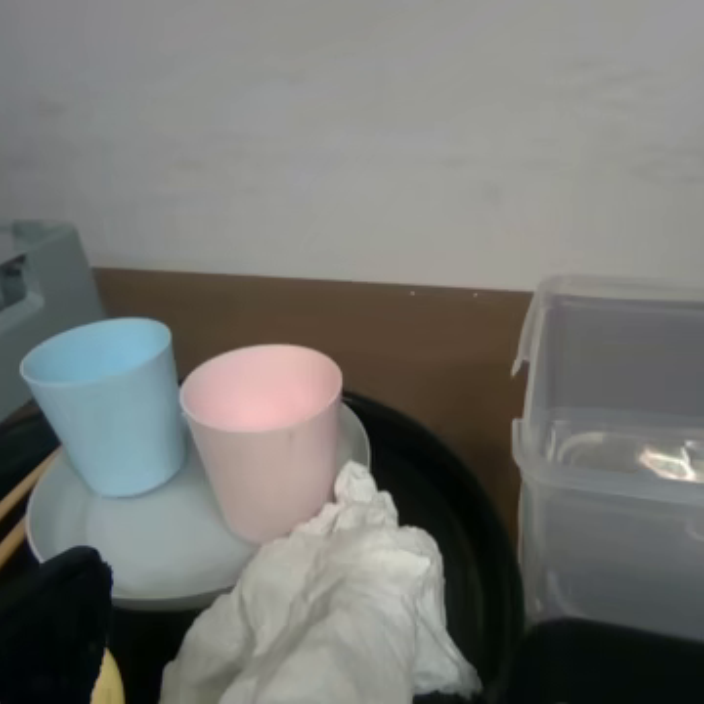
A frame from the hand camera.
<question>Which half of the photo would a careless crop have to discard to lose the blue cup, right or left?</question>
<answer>left</answer>
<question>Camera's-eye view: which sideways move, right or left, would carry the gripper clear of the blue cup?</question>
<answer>right</answer>
